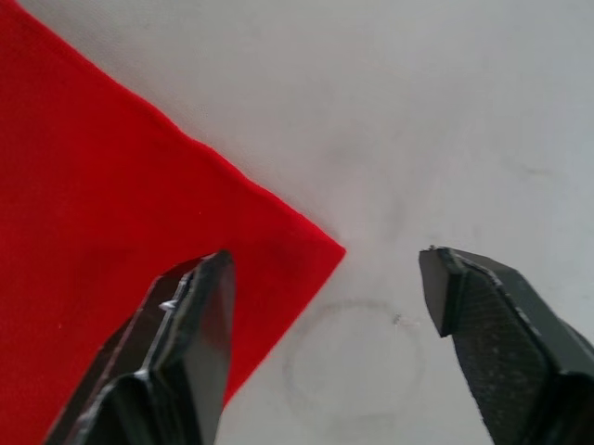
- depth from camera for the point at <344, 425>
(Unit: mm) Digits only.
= 118
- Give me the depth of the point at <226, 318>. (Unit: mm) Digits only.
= 91
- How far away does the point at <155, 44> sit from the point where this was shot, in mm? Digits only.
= 102
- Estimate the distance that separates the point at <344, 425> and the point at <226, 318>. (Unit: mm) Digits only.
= 60
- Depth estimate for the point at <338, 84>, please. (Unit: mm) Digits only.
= 110
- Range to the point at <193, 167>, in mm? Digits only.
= 107
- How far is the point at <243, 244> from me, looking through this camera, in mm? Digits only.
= 113
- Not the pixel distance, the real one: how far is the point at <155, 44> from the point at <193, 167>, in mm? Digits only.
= 36
